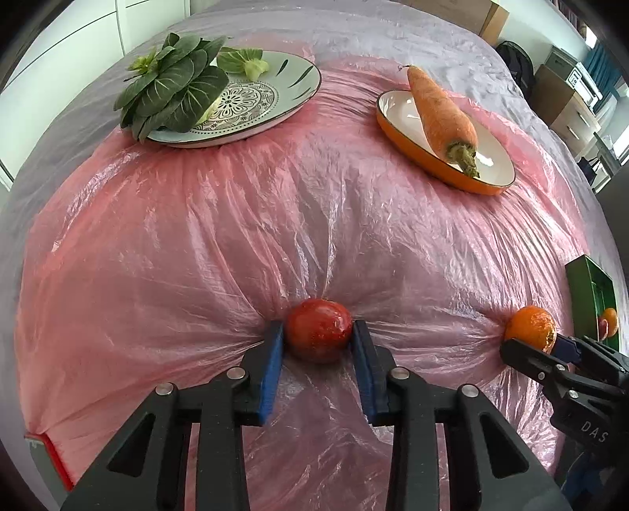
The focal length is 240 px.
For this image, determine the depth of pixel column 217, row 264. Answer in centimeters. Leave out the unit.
11.7

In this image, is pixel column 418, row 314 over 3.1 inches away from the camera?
Yes

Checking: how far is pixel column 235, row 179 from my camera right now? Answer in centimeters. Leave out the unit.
14.1

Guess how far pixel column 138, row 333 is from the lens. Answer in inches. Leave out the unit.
3.7

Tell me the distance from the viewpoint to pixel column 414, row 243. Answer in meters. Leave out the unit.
0.142

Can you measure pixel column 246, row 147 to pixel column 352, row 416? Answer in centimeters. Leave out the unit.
18.7

